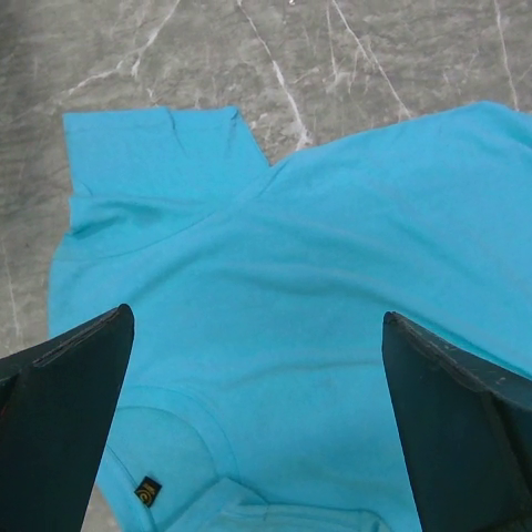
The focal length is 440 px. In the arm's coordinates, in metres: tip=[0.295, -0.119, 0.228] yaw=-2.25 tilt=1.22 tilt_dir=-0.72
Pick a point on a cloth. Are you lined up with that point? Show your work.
Cloth: pixel (468, 221)
Spot straight below the gripper: (239, 377)
Gap right in the picture: about 0.212 m
Gap up in the picture: about 0.150 m
Picture right, in the arm's axes = (cos(yaw), sin(yaw)) = (cos(-2.25), sin(-2.25)) = (-0.628, -0.778)
Picture up, in the arm's axes = (-sin(yaw), cos(yaw)) = (0.778, -0.628)
Move = gap right * picture right + gap up * picture up = 0.212 * (-0.628, -0.778) + 0.150 * (0.778, -0.628) = (-0.016, -0.259) m
New position = tip + move = (0.295, -0.119) + (-0.016, -0.259) = (0.279, -0.378) m
Distance to move = sqrt((-0.016)^2 + (-0.259)^2) = 0.259 m
Lined up (within 0.02 m)? 0.259 >= 0.02, so no
